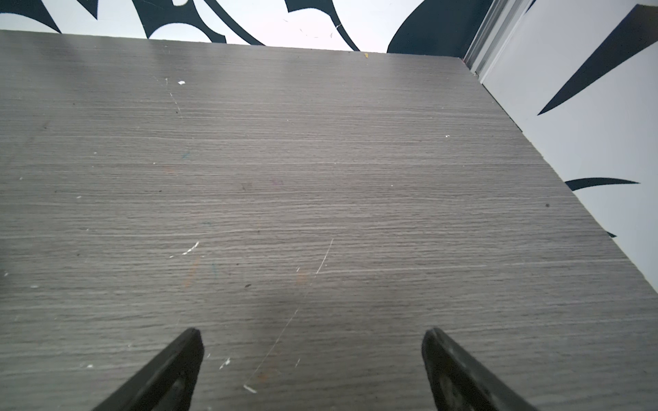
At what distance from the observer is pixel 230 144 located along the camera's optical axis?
0.730 ft

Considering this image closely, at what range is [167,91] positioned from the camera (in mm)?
265

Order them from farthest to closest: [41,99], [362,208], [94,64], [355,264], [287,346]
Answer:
[94,64] > [41,99] > [362,208] > [355,264] > [287,346]

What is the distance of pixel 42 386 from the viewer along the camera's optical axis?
0.375 feet

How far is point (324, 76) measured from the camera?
1.021 ft

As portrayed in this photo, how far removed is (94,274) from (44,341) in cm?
3.7

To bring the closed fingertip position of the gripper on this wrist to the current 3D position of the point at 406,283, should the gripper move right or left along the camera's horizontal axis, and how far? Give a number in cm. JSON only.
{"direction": "right", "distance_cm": 6.4}

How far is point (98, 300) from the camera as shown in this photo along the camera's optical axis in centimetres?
13.8

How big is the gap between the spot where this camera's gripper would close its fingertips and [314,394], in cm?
4.8

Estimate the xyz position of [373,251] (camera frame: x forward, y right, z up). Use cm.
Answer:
(16.9, 4.3, -3.0)

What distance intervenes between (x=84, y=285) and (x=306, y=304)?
0.452 feet

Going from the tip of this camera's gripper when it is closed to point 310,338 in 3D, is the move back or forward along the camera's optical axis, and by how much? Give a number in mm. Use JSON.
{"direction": "forward", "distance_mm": 40}

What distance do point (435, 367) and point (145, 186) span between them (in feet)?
0.725

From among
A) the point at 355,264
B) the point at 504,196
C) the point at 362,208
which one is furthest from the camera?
the point at 504,196

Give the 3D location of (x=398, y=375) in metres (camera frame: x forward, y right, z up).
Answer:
(0.127, 0.047, -0.087)

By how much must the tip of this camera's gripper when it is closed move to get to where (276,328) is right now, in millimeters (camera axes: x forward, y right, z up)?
(42, -21, -16)

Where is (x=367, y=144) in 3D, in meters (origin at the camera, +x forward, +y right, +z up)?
(0.239, 0.055, 0.062)

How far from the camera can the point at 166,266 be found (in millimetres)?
152

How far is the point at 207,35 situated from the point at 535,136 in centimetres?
50.1

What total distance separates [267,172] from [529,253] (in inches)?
8.72

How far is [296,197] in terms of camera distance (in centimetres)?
19.3

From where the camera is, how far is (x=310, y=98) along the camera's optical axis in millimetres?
281

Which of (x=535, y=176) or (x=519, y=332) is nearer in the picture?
(x=519, y=332)

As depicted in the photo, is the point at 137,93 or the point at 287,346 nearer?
the point at 287,346

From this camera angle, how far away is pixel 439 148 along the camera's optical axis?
0.244m

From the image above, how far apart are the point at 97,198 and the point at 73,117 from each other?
11.8 cm
